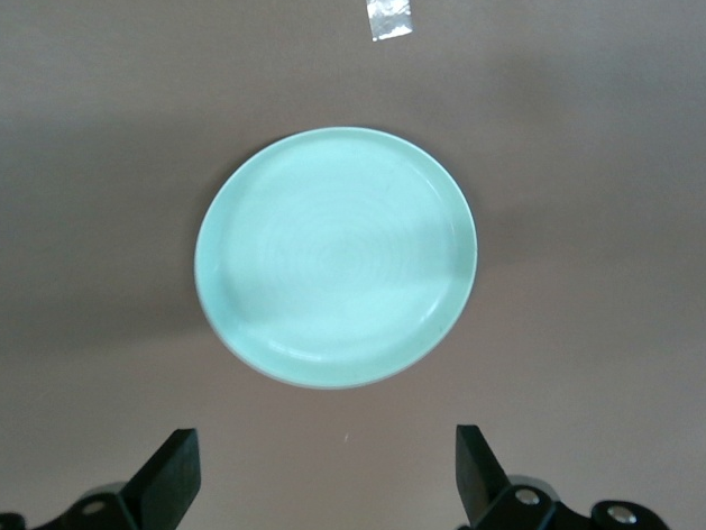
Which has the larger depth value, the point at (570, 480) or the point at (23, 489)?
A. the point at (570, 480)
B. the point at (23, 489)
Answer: A. the point at (570, 480)
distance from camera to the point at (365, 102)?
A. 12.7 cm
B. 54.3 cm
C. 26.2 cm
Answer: C. 26.2 cm
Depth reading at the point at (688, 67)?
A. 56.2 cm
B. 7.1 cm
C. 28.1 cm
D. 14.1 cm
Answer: C. 28.1 cm
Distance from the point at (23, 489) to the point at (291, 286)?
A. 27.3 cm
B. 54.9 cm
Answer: A. 27.3 cm
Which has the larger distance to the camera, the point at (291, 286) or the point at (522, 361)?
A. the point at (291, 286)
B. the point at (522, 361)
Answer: B. the point at (522, 361)
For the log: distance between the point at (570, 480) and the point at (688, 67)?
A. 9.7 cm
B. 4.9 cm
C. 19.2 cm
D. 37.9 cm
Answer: D. 37.9 cm
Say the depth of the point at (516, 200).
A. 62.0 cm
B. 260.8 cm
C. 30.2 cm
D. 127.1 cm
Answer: C. 30.2 cm
